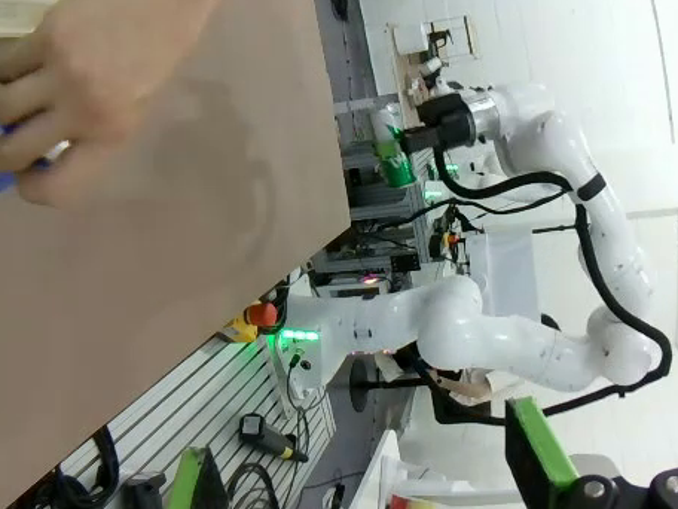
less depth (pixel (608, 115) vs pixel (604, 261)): Pixel (604, 261)
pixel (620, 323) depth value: 79 cm
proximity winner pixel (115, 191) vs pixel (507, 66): Pixel (115, 191)
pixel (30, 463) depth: 37 cm
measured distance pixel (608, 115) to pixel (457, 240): 207 cm
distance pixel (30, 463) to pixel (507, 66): 437 cm
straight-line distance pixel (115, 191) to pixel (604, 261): 69 cm
